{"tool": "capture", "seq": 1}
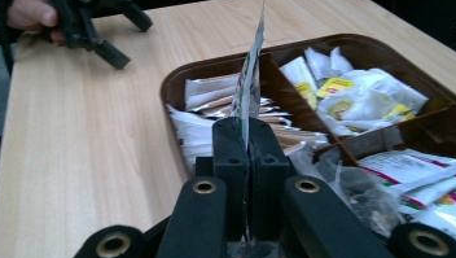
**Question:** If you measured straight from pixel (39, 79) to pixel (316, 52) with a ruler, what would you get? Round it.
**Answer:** roughly 34 cm

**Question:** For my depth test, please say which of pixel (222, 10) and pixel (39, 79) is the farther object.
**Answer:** pixel (222, 10)

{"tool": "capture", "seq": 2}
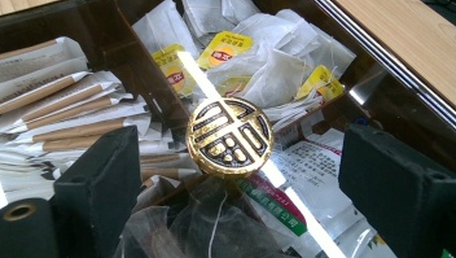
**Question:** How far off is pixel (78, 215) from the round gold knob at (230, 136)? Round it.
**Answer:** roughly 6 cm

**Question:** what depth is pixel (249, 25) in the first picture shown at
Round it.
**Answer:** roughly 45 cm

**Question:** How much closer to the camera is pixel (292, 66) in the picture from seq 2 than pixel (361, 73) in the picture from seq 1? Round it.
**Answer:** 13 cm

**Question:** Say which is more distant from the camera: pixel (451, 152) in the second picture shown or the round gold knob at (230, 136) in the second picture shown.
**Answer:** pixel (451, 152) in the second picture shown

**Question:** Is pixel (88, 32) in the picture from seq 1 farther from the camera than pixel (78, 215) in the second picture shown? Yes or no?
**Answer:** yes

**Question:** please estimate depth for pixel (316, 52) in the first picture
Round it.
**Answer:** roughly 32 cm

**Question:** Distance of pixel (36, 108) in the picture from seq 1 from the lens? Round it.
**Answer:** roughly 31 cm

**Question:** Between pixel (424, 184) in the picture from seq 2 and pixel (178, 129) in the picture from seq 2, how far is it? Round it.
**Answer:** roughly 11 cm

